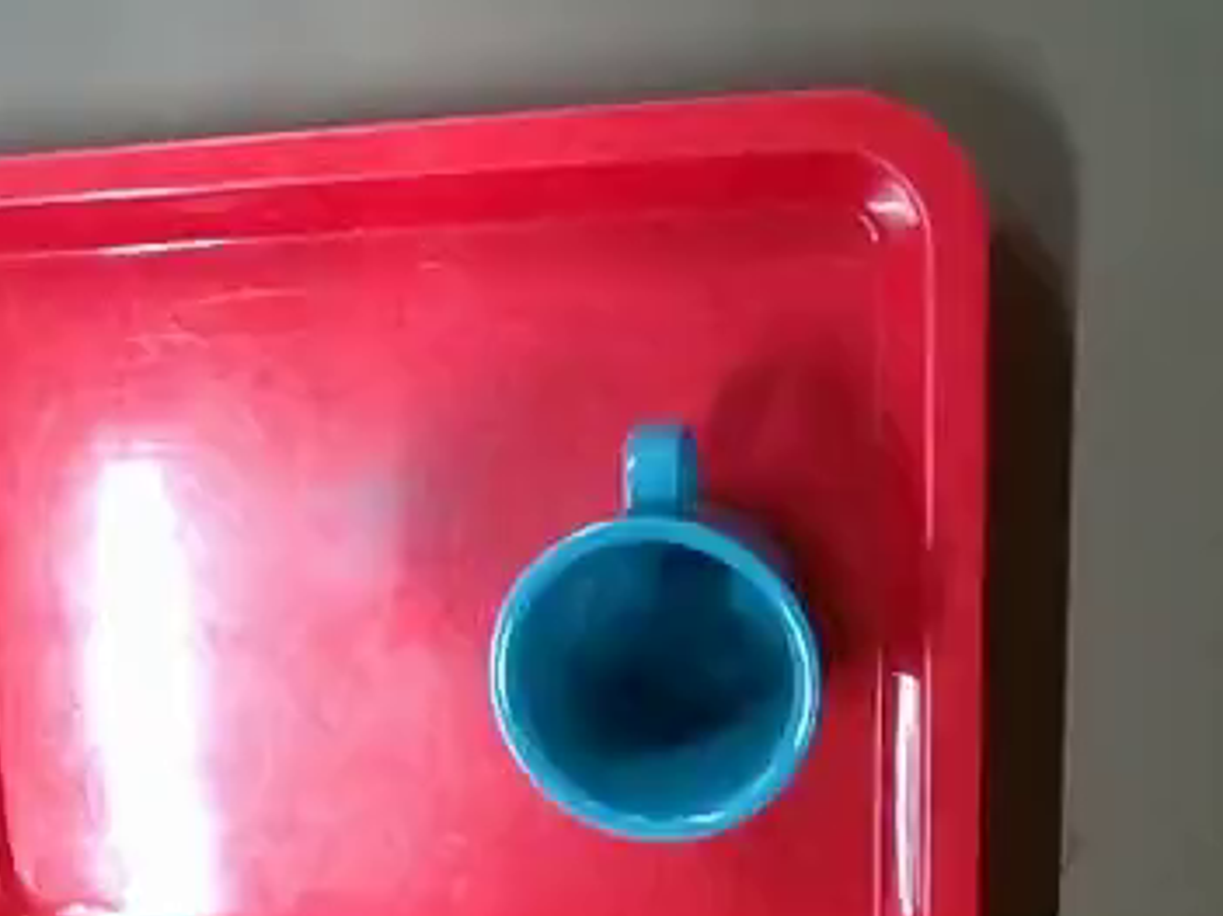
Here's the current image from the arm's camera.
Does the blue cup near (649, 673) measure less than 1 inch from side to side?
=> no
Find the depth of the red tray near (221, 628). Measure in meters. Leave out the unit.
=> 0.411
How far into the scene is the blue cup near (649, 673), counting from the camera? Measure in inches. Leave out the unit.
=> 14.7
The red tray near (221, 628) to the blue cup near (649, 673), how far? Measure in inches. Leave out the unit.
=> 5.2
